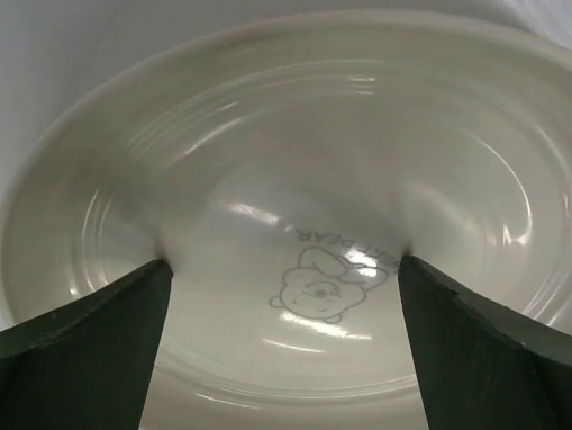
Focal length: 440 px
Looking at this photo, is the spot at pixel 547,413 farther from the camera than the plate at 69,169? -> no
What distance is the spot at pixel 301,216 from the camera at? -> 13.5 centimeters
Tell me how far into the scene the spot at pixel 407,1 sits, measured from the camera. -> 9.8 centimeters
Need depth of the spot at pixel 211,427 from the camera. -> 19.9 centimeters
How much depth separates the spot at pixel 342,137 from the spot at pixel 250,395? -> 8.3 centimeters
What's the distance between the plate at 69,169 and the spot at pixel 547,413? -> 12.2 centimeters
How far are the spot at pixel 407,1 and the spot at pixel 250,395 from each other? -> 17.2 centimeters
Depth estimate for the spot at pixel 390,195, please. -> 13.1 centimeters
